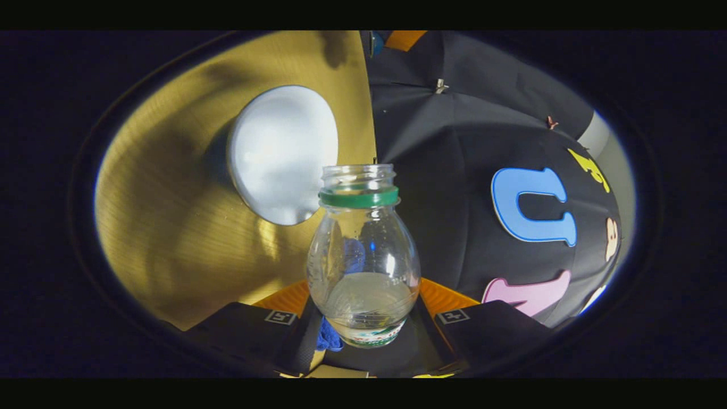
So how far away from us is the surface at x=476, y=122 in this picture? 15.3 inches
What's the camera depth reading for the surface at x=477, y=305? 2.7 inches
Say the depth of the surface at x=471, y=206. 15.9 inches
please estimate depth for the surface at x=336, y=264 3.3 inches
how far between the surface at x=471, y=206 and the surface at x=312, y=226 16.4 inches
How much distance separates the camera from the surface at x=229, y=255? 3.3 inches
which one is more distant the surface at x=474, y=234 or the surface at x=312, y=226 the surface at x=474, y=234
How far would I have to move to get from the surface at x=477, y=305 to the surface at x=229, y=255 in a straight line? 6.3 inches
